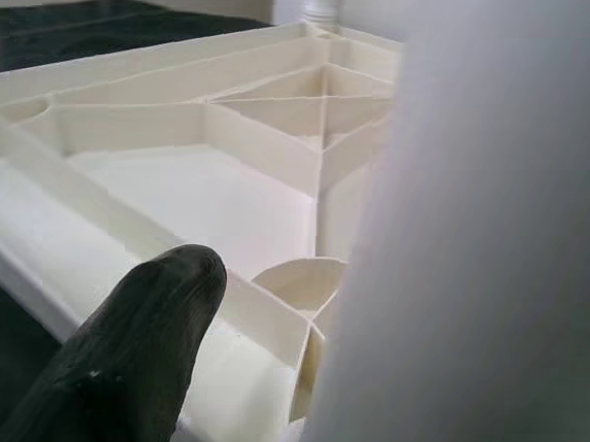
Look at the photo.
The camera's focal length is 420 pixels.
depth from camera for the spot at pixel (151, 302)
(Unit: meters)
0.070 m
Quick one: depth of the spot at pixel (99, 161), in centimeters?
25.3 cm
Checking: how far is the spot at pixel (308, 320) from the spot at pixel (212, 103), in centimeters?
19.1 cm
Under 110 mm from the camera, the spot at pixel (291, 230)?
nope
